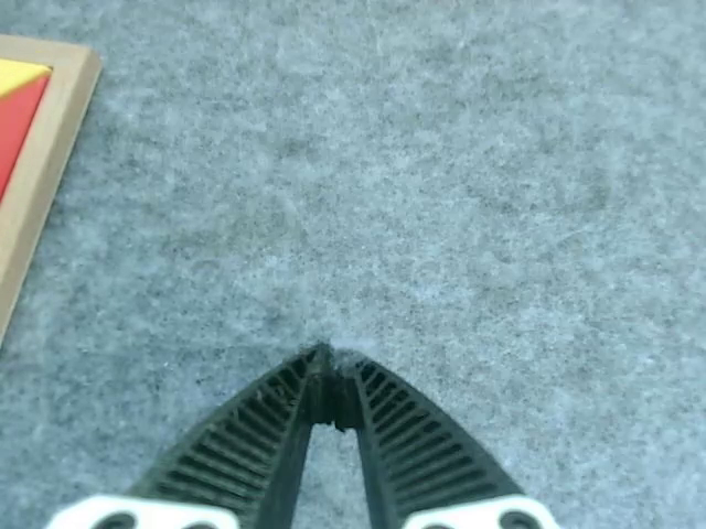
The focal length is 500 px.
depth to the point at x=321, y=176: 16.2 centimetres
depth to the point at x=629, y=57: 17.2 centimetres
depth to the point at x=420, y=429: 9.7 centimetres
